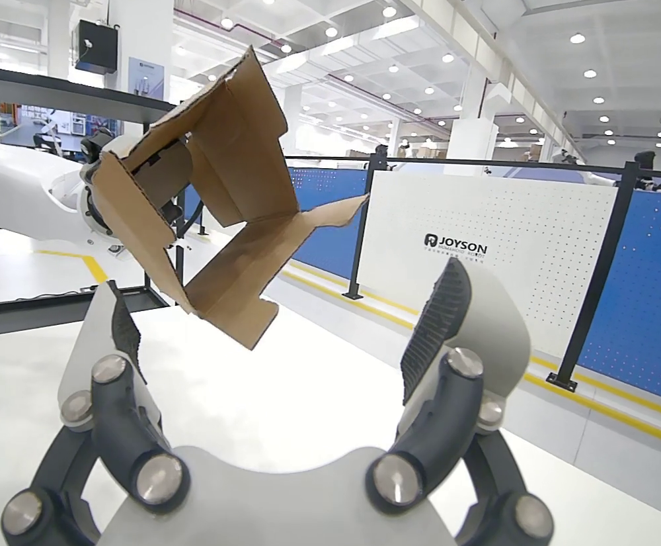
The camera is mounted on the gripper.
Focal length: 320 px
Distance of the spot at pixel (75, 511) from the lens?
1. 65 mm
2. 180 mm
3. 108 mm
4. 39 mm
1
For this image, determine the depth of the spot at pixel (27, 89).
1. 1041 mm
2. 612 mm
2
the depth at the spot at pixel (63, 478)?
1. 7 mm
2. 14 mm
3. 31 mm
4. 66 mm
4
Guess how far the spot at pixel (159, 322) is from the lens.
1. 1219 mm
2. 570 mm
2
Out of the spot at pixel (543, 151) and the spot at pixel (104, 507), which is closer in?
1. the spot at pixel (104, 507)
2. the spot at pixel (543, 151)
1
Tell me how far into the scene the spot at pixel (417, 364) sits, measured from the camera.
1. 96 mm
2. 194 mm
1
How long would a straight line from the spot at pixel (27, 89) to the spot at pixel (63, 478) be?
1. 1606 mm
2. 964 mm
2
